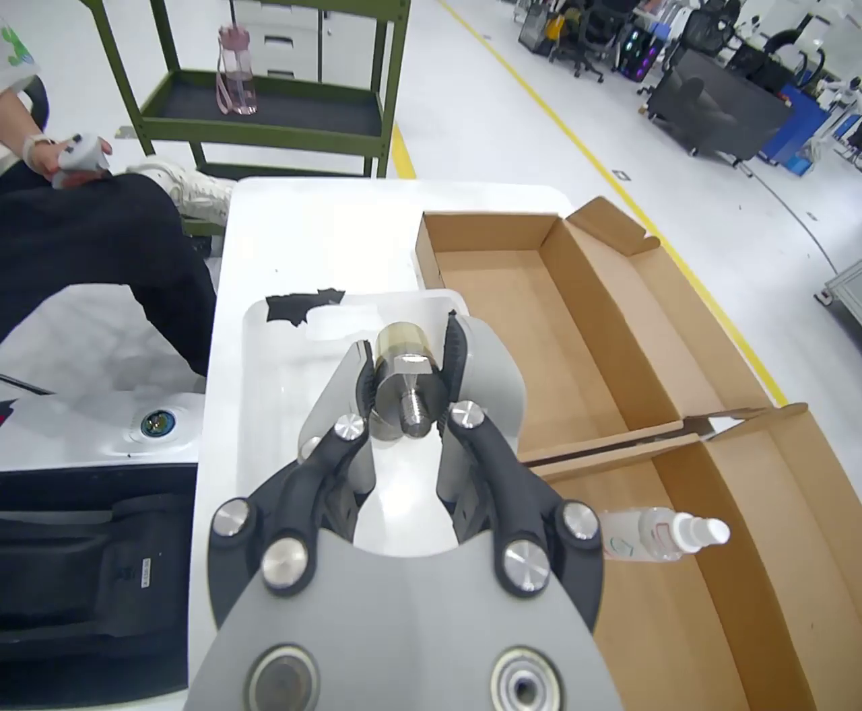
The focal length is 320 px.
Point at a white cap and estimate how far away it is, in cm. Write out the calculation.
Pixel: (689, 532)
Edge pixels: (671, 530), (727, 540)
Apparent span = sqrt((727 - 671)**2 + (540 - 530)**2) = 57 px
Physical span ~ 3.2 cm
Depth = focal length * physical span / apparent span = 320 * 3.2 / 57 = 18.0 cm
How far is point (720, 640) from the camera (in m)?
0.263
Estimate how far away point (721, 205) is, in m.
2.095
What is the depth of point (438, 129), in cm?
190.2
